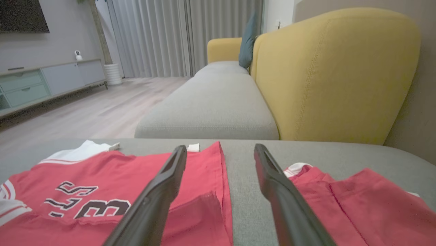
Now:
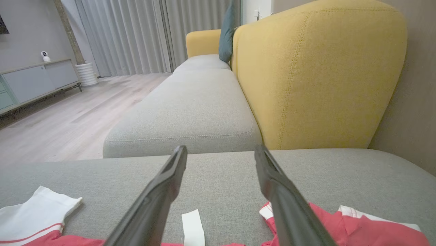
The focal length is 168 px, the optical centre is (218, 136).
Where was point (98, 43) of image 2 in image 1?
[125, 46]
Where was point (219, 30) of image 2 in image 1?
[240, 38]
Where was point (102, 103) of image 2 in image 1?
[126, 100]
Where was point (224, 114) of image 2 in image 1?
[244, 110]
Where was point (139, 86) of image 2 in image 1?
[160, 88]
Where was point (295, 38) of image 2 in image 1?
[315, 41]
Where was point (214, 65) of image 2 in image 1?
[233, 70]
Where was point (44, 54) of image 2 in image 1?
[77, 53]
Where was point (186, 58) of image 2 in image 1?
[205, 63]
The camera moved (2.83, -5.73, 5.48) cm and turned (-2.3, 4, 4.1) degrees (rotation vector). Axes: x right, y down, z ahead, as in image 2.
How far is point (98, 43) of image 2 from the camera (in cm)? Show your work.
Same point in image 1: (125, 46)
Lens distortion: small
Corrected for the turn = (125, 46) rotated by (2.3, -4, -4.1) degrees = (100, 41)
Parallax in x = 100 - 98 = 2 px, too small to triangulate
Depth ≈ 323.2 cm
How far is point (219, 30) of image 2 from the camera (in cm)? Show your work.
Same point in image 1: (240, 38)
Lens distortion: small
Corrected for the turn = (240, 38) rotated by (2.3, -4, -4.1) degrees = (221, 28)
Parallax in x = 221 - 219 = 2 px, too small to triangulate
Depth ≈ 246.9 cm
